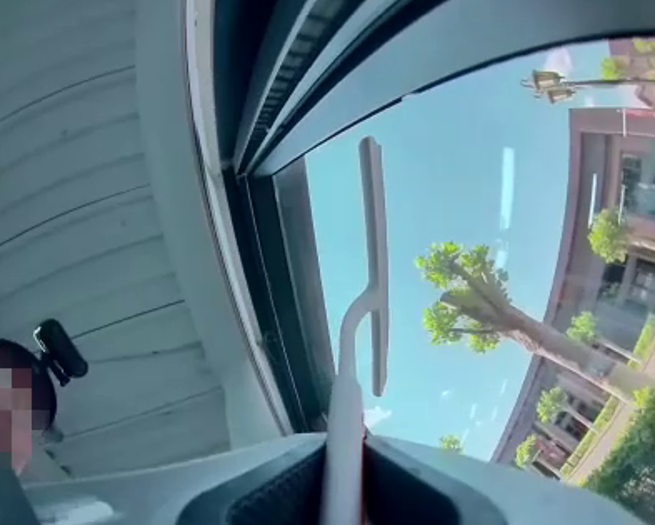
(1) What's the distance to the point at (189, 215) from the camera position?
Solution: 117 centimeters.
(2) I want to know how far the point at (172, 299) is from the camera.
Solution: 138 centimeters.
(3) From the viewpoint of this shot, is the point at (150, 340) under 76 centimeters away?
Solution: No.
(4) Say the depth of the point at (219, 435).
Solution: 161 centimeters.
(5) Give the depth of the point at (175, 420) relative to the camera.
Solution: 147 centimeters.
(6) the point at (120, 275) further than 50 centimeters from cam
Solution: Yes.
